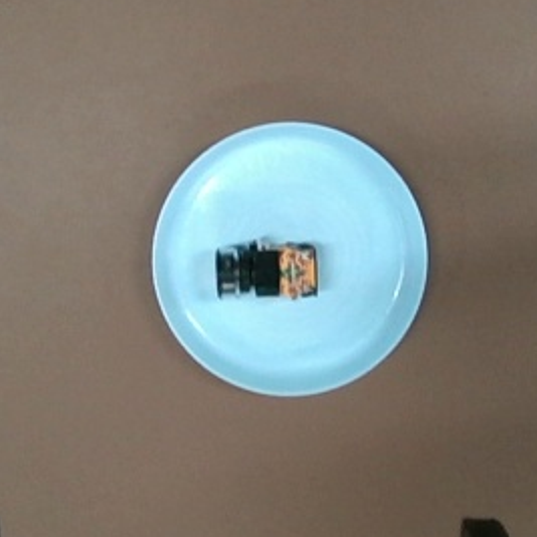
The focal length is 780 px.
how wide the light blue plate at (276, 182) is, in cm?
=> 18.6 cm
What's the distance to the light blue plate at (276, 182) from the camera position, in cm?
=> 53.0 cm
